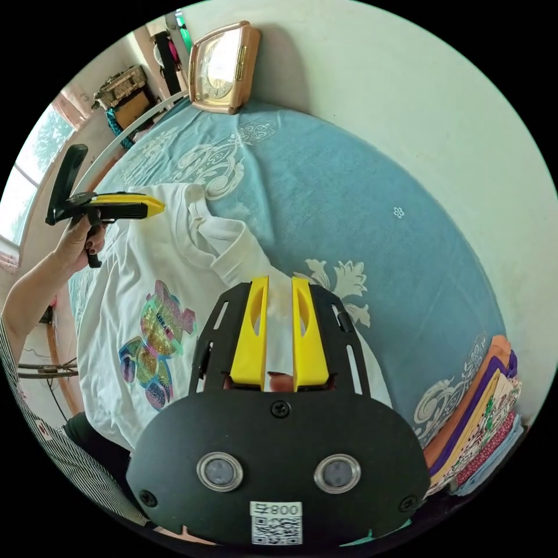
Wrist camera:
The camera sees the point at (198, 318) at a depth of 25 cm.
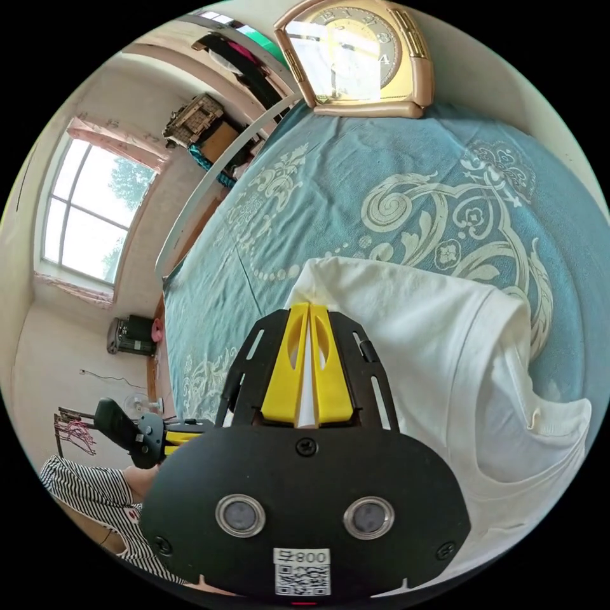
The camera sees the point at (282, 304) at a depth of 24 cm.
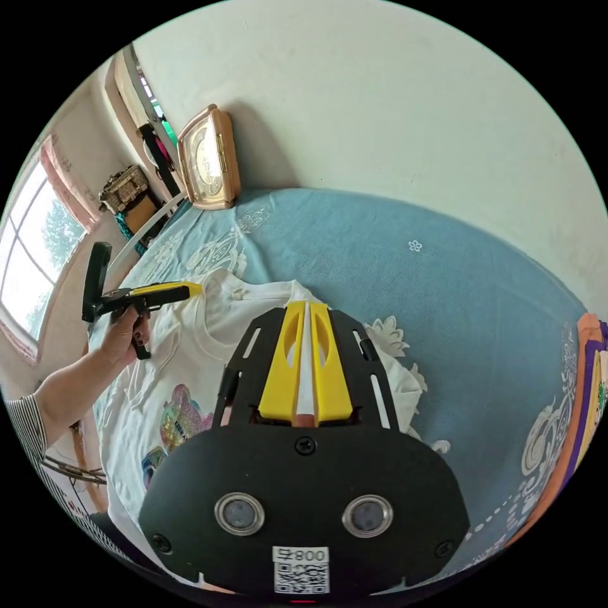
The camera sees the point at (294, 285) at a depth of 27 cm.
